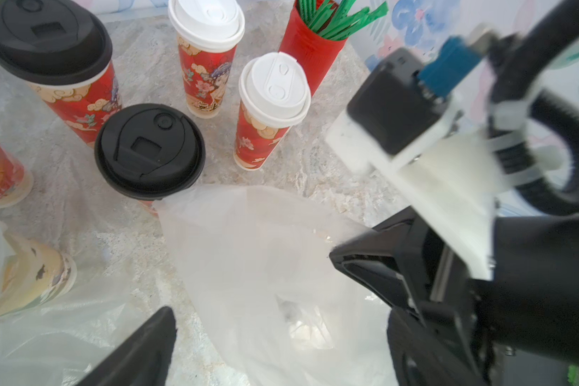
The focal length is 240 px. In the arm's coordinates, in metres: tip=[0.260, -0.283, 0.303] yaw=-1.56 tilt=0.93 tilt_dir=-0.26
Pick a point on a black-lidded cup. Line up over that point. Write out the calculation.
Black-lidded cup: pixel (149, 149)
Where the gripper would land: (217, 300)
Offset right in the image: about -0.086 m
Offset up in the image: about 0.113 m
Image right, in the arm's axes = (cos(yaw), sin(yaw)) = (cos(-1.56), sin(-1.56)) = (0.011, -1.000)
Image up, in the arm's axes = (-sin(yaw), cos(yaw)) = (1.000, 0.011)
Move = offset right * image right + offset up * image up = -0.086 * (0.011, -1.000) + 0.113 * (1.000, 0.011) = (0.112, 0.087) m
Goal = tip + move = (0.260, -0.283) + (0.112, 0.087) = (0.372, -0.196) m
Distance to move = sqrt(0.112^2 + 0.087^2) = 0.142 m
Already lined up (within 0.02 m)? 0.142 >= 0.02, so no
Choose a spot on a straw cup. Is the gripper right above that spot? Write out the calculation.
Straw cup: pixel (312, 51)
Where the gripper would land: (217, 300)
Offset right in the image: about 0.103 m
Offset up in the image: about 0.357 m
Image right, in the arm's axes = (cos(yaw), sin(yaw)) = (cos(-1.56), sin(-1.56)) = (0.011, -1.000)
Image up, in the arm's axes = (-sin(yaw), cos(yaw)) = (1.000, 0.011)
Move = offset right * image right + offset up * image up = 0.103 * (0.011, -1.000) + 0.357 * (1.000, 0.011) = (0.358, -0.099) m
Goal = tip + move = (0.260, -0.283) + (0.358, -0.099) = (0.618, -0.382) m
Distance to move = sqrt(0.358^2 + (-0.099)^2) = 0.371 m
Lined up (within 0.02 m)? 0.371 >= 0.02, so no
